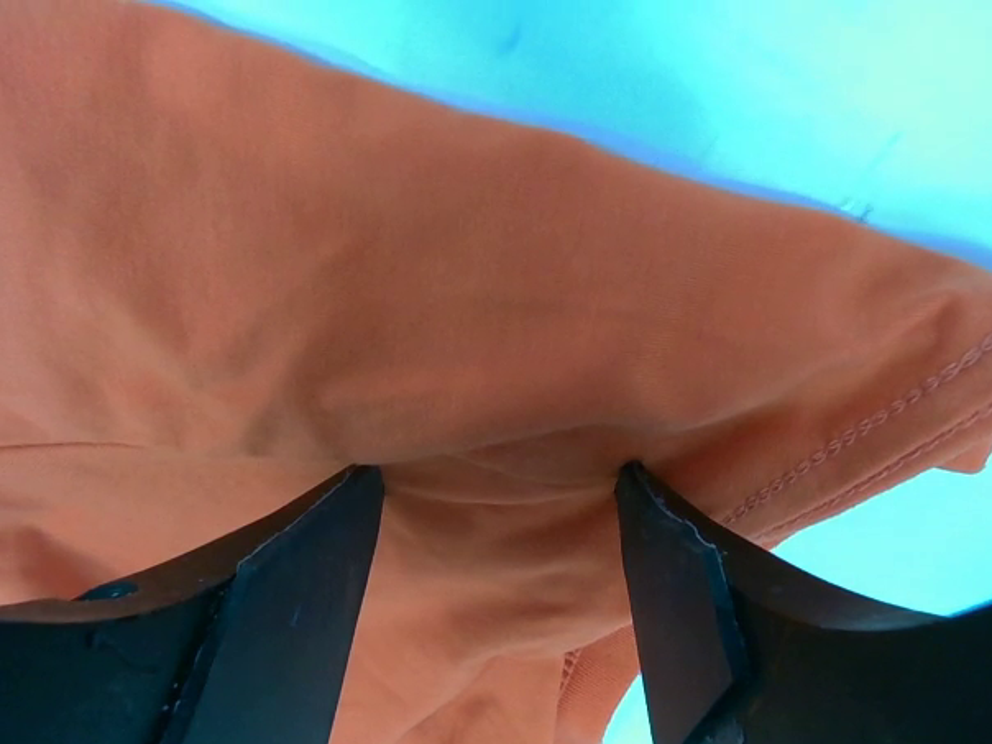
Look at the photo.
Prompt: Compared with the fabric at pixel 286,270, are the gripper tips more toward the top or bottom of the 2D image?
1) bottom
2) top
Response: 1) bottom

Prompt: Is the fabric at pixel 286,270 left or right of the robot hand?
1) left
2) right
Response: 1) left

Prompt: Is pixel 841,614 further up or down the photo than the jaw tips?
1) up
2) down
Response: 2) down

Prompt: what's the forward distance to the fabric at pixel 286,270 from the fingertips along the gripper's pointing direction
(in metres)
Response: 0.018 m.

